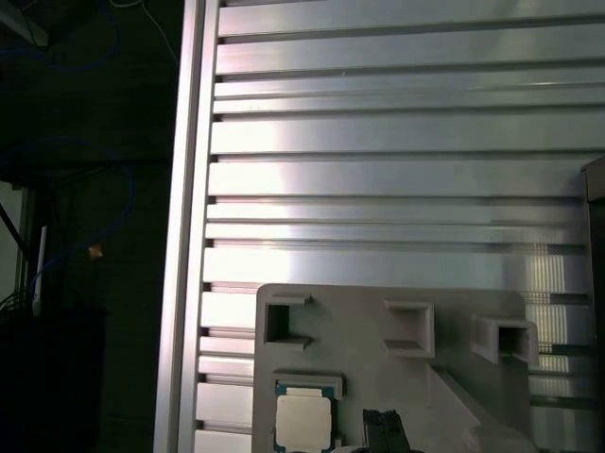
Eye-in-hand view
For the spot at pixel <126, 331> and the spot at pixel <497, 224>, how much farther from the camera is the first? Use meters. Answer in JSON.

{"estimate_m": 0.834}

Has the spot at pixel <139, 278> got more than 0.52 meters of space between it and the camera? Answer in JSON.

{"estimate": true}

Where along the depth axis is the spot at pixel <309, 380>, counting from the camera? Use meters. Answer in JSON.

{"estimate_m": 0.297}

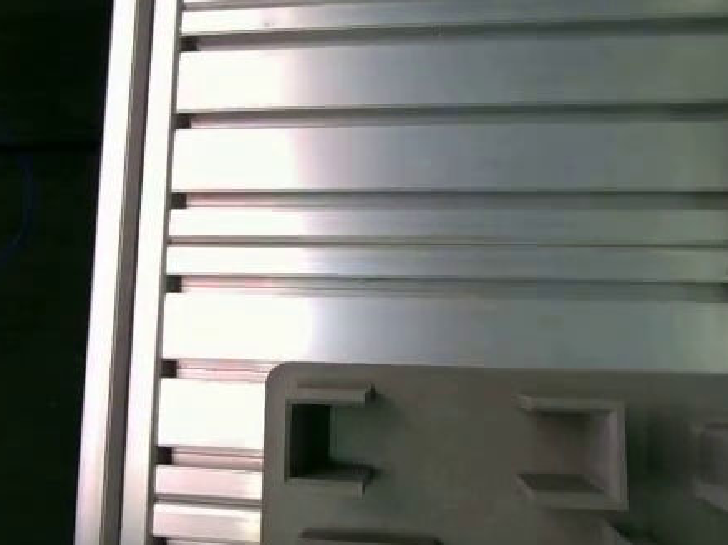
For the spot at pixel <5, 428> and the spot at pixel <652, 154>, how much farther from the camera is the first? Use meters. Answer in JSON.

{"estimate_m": 0.795}

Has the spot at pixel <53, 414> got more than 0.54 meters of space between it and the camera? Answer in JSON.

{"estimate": true}

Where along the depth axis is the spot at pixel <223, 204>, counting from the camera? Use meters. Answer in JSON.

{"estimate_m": 0.304}

